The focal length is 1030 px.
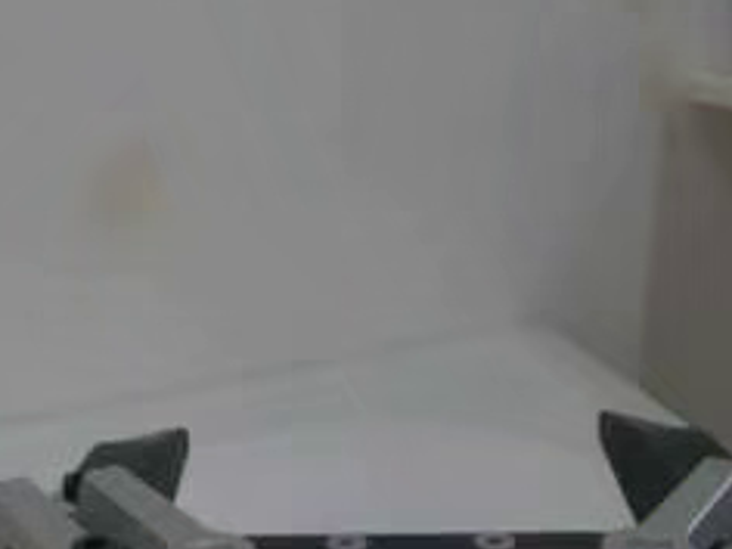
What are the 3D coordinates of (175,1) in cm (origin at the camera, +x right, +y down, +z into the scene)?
(-12.0, -17.1, 62.9)

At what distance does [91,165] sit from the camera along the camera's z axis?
0.639 meters

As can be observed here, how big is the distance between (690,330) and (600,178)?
139 millimetres

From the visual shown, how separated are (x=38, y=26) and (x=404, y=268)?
0.936 ft

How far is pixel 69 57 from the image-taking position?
62.2 centimetres

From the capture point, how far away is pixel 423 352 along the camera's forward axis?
706 millimetres

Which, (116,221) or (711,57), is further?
(711,57)

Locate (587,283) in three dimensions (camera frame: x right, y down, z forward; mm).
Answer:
(159, 6, 741)

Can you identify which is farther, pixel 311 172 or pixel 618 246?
pixel 618 246

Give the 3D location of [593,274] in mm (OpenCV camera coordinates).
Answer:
(164, -1, 740)

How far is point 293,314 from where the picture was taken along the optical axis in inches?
27.25

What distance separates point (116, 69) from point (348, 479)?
0.981 feet

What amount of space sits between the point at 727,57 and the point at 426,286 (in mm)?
274

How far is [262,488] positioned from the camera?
503 mm

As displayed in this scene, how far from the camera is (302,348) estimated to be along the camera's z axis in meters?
0.697

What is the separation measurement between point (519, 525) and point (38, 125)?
37.6cm

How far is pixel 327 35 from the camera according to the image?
65.7cm

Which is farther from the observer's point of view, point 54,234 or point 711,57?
point 711,57

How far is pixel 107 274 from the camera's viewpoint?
0.656 metres

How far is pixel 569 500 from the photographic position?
1.513ft

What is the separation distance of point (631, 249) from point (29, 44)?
436 mm
